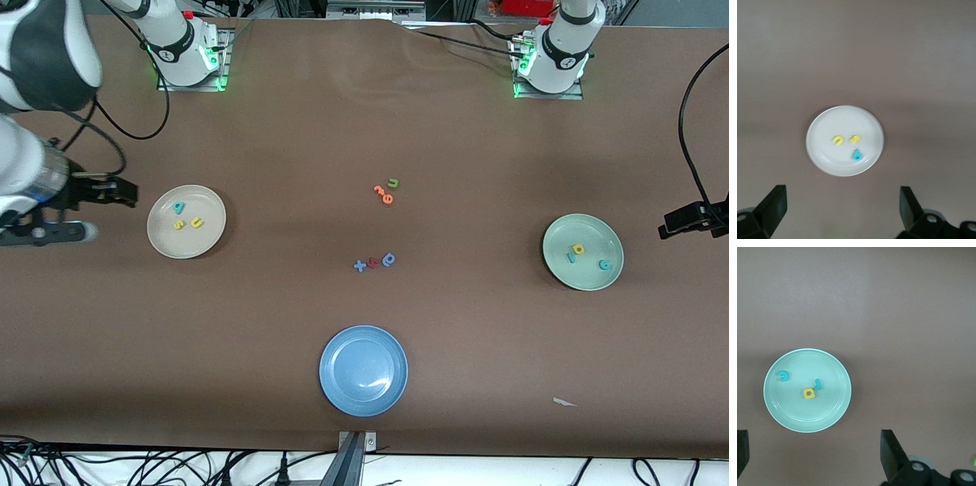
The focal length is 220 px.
Question: With 0.3 m more along my pointing direction, would I still be short of the green plate at (797, 413)?
Answer: yes

Question: how far left-right is the green plate at (797, 413) relative to the hand
(Unit: m) Count right as positive.
Answer: -0.065

